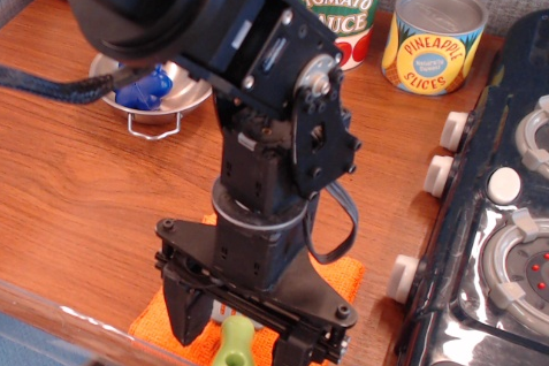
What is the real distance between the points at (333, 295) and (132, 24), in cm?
18.1
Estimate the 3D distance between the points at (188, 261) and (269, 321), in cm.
4.7
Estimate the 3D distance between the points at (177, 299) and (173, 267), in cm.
1.7
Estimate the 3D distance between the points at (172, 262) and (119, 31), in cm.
18.3
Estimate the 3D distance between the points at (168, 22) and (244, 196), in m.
0.121
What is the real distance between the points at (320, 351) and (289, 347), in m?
0.016
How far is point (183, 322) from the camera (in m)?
0.349
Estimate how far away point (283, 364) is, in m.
0.318
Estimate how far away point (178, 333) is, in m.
0.358
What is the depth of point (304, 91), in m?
0.228
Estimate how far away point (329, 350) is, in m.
0.308
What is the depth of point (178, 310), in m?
0.344
